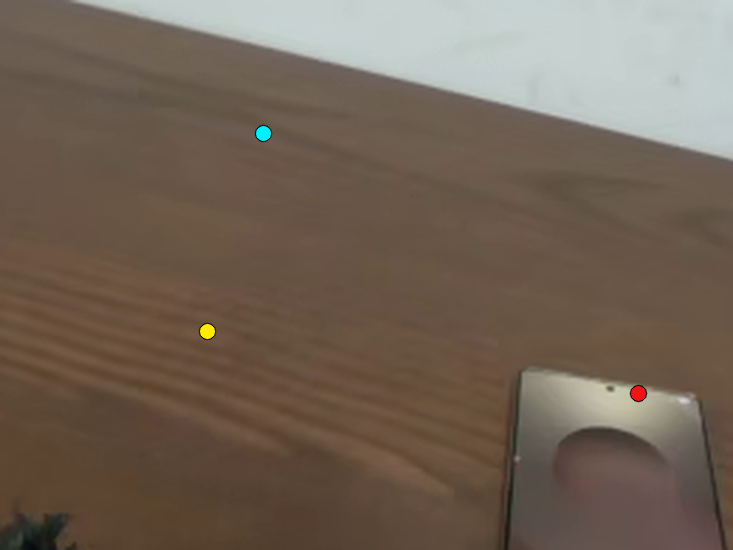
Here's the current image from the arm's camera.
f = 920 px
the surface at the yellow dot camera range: 38.2 cm
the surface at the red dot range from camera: 35.5 cm
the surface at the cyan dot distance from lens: 53.0 cm
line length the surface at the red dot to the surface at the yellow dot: 17.4 cm
